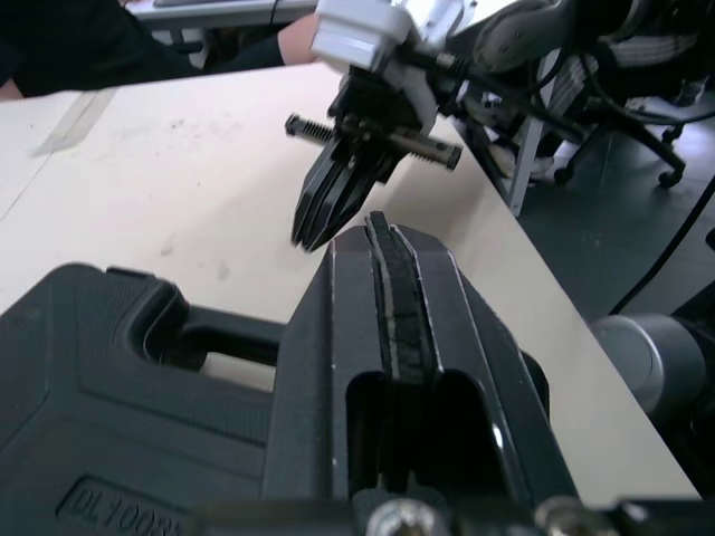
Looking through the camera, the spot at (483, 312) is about 6.5 cm away.
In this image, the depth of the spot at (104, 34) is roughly 78.3 cm.
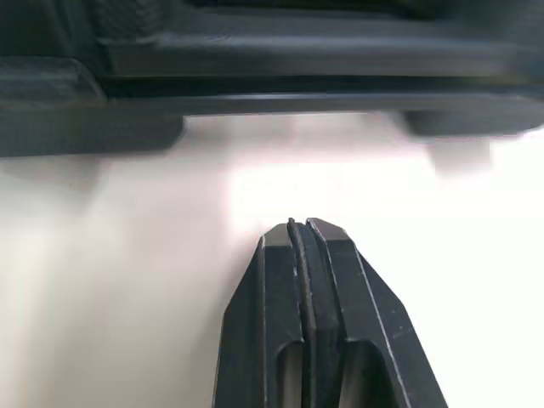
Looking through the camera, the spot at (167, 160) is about 10.6 cm away.
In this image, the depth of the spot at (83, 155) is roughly 10.2 cm.
